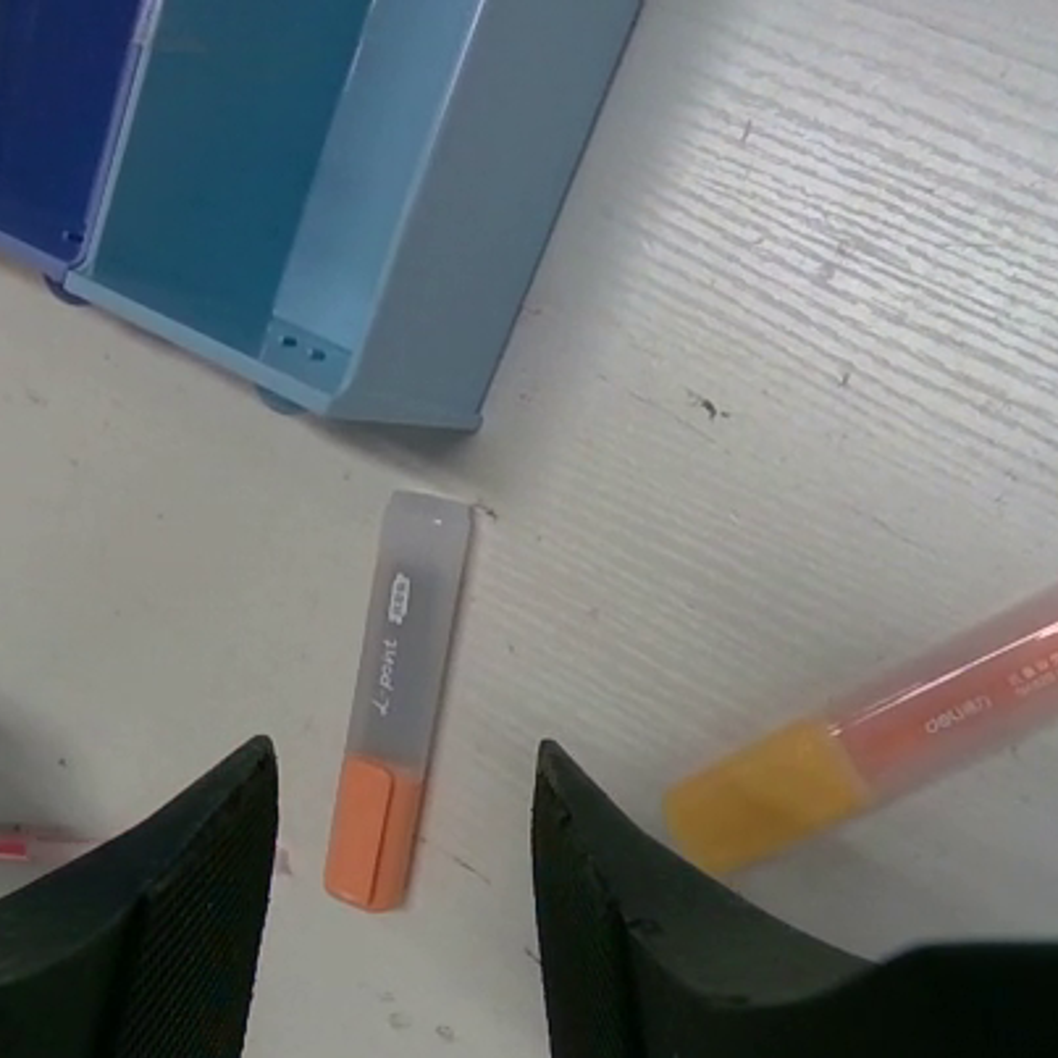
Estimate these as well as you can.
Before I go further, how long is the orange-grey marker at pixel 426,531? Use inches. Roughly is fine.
4 inches
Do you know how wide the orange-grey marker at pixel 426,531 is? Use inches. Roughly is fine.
1 inch
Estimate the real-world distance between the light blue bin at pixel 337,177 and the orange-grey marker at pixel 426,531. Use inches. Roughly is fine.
4 inches
